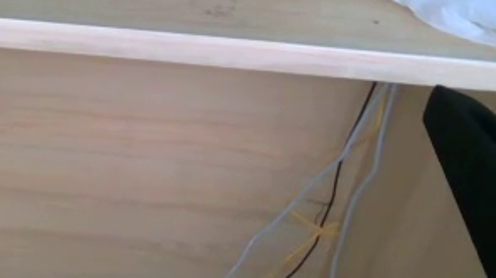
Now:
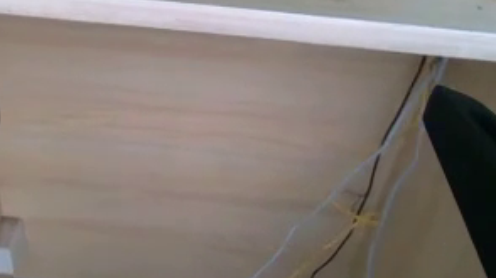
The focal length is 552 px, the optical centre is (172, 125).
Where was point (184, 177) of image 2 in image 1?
[143, 186]
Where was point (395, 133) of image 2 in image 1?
[353, 143]
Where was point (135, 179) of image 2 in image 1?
[93, 188]
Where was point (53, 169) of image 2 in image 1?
[9, 178]
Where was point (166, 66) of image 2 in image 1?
[116, 73]
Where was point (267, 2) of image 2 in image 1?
[139, 19]
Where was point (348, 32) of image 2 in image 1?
[224, 52]
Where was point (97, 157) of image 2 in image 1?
[52, 166]
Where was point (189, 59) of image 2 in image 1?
[140, 66]
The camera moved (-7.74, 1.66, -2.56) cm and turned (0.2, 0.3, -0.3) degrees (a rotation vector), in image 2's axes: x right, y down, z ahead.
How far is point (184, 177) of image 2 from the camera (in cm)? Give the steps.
Match in image 1: (143, 186)
Lens distortion: small
Corrected for the turn = (143, 186) rotated by (-0.2, -0.3, 0.3) degrees = (140, 188)
Shift in x = 140 - 184 = -44 px
Pixels from centre = 140 - 172 = -32 px
Depth = (focal length · move right - pixels from centre · move ahead) / shift = (552 · (-7.74) - (-32) · (-2.56)) / (-44) = (-4272.48 - 81.92) / (-44) = -4354.4 / (-44) = 99.0 cm
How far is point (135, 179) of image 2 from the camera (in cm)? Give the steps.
Match in image 1: (93, 188)
Lens distortion: small
Corrected for the turn = (93, 188) rotated by (-0.2, -0.3, 0.3) degrees = (90, 190)
Shift in x = 90 - 135 = -45 px
Pixels from centre = 90 - 172 = -82 px
Depth = (focal length · move right - pixels from centre · move ahead) / shift = (552 · (-7.74) - (-82) · (-2.56)) / (-45) = (-4272.48 - 209.92) / (-45) = -4482.4 / (-45) = 99.6 cm
